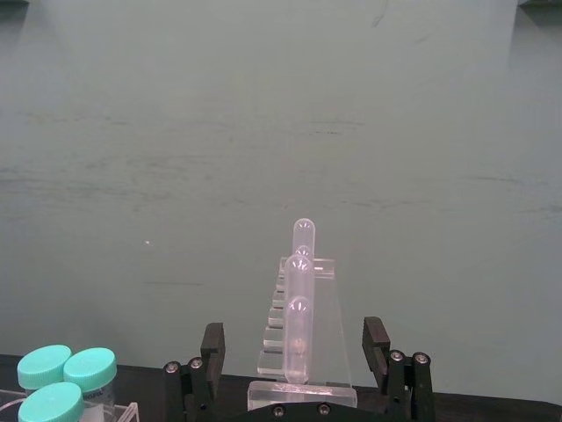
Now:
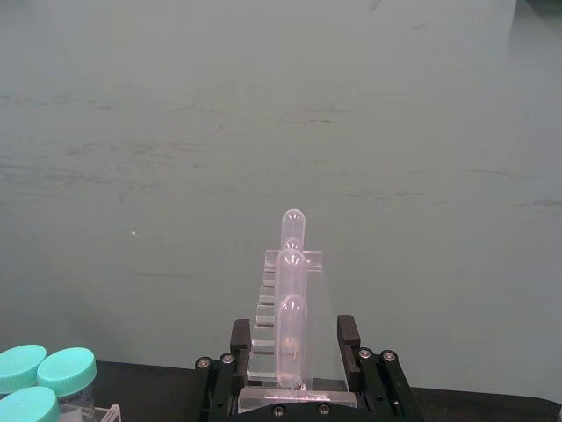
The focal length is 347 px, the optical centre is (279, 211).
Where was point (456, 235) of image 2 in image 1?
[463, 241]
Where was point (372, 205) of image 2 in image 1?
[379, 213]
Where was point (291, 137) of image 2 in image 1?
[299, 148]
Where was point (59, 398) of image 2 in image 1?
[83, 394]
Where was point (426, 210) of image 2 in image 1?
[432, 217]
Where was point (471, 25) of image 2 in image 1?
[471, 37]
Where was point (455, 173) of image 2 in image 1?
[460, 181]
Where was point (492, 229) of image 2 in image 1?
[499, 236]
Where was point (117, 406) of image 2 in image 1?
[135, 404]
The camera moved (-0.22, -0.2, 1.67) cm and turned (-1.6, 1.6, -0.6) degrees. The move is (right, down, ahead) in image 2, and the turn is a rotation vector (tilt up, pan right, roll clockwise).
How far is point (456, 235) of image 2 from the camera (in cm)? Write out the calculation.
In image 1: (463, 241)
Lens distortion: small
With the camera's turn undone = (463, 241) rotated by (1.6, -1.6, 0.6) degrees = (450, 233)
Disparity in x = 450 − 456 = -6 px, too small to triangulate
Depth ≈ 60.7 cm
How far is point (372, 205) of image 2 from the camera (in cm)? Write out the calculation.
In image 1: (379, 213)
Lens distortion: small
With the camera's turn undone = (379, 213) rotated by (1.6, -1.6, 0.6) degrees = (369, 204)
Disparity in x = 369 − 372 = -3 px, too small to triangulate
Depth ≈ 60.4 cm
